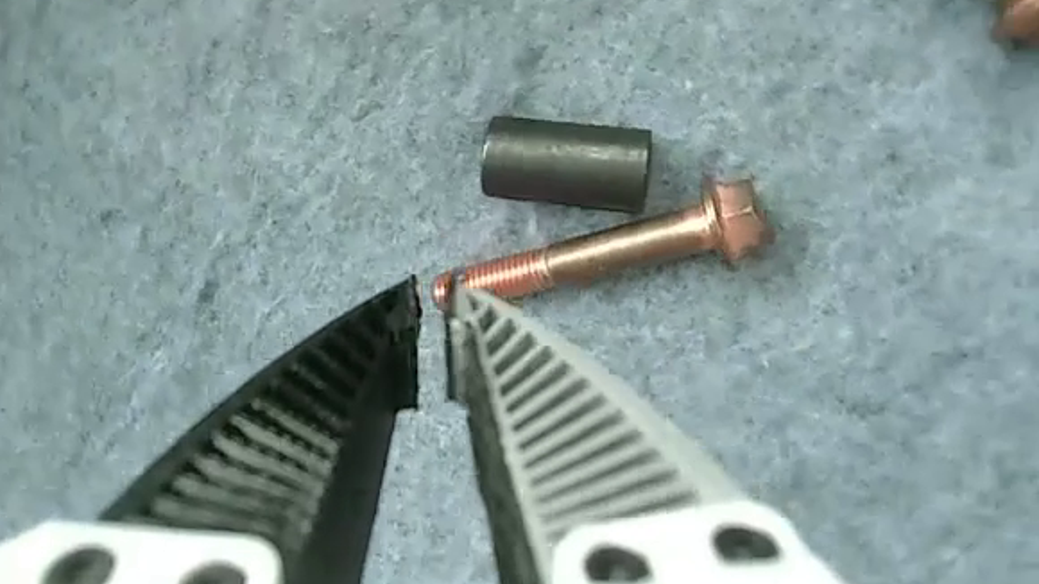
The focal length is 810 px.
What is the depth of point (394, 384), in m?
0.118
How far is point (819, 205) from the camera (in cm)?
16.7
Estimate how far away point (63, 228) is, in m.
0.219
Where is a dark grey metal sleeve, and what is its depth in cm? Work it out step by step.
Position in the image: (534, 160)
Endpoints: (482, 154), (649, 172)
Apparent size = √((649 - 482)² + (172 - 154)²) = 168 px
Physical size ≈ 3.4 cm
Depth = focal length × physical size / apparent size = 810 × 3.4 / 168 = 16.4 cm
